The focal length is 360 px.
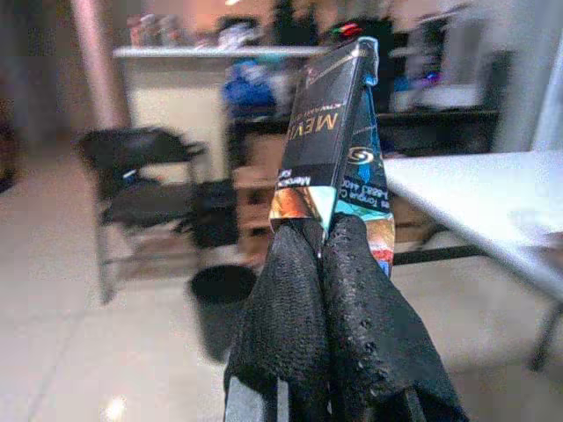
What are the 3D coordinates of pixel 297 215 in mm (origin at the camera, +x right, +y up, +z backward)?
(3, -2, -103)

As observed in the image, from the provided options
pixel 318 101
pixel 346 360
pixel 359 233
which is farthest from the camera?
pixel 318 101

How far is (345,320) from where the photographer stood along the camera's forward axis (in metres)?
0.062

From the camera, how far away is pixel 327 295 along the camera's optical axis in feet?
0.226

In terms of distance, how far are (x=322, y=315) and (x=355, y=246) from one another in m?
0.021

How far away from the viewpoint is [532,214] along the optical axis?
1.939 ft

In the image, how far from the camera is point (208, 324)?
113.0 centimetres

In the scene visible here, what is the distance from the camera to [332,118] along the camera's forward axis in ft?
0.366

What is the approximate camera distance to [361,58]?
0.118 metres

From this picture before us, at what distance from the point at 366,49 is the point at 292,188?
55 millimetres

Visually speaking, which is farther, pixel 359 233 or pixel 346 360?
pixel 359 233

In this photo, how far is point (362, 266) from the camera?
73 mm

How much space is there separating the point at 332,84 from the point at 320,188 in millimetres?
41

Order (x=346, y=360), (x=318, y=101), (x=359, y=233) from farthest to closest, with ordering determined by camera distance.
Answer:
1. (x=318, y=101)
2. (x=359, y=233)
3. (x=346, y=360)

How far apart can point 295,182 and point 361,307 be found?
5.4 cm

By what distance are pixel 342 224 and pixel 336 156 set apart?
22 millimetres

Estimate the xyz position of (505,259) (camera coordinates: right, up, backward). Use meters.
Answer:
(0.282, -0.065, -0.461)

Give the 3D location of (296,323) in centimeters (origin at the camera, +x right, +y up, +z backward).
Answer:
(0.2, -2.0, -6.1)

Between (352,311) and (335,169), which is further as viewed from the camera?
(335,169)

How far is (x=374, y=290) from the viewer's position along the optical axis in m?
0.067

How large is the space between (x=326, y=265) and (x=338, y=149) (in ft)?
0.134

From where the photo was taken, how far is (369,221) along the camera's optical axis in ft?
0.415

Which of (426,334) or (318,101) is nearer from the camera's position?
(426,334)
